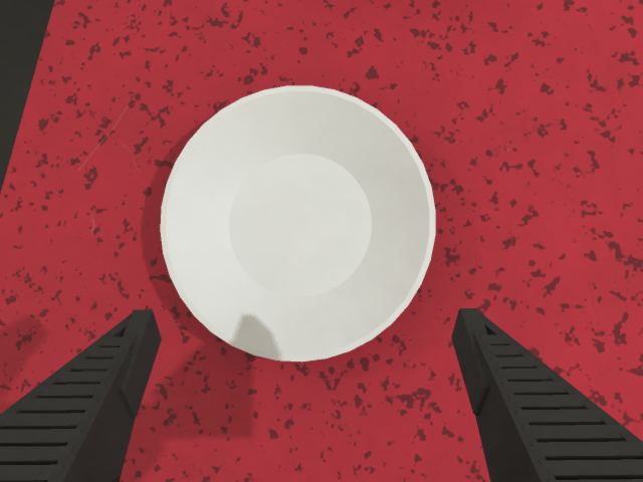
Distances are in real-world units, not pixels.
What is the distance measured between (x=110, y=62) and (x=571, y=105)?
0.268 metres

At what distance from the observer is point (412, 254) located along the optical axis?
0.242m

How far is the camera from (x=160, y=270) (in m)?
0.272

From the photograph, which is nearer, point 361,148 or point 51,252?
point 361,148

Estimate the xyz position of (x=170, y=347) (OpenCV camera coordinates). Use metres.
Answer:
(-0.086, 0.061, 0.269)

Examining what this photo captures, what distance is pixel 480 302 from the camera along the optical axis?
256 millimetres

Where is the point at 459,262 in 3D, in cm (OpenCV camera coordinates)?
(7.6, 1.2, 25.8)

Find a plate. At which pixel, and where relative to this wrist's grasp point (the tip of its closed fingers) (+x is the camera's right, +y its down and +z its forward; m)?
[297,223], offset (-0.009, -0.035, 0.118)

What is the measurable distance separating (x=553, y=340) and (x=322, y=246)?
13.3 centimetres

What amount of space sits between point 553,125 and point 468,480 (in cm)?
19.7

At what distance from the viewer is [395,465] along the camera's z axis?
0.833 feet

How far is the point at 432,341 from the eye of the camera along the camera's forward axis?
25.7 centimetres

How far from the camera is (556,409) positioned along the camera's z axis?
112 millimetres

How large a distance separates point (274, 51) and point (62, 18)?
134mm

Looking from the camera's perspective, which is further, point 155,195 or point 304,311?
point 155,195

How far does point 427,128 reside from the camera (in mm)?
265

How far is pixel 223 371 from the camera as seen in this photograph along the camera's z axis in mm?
265
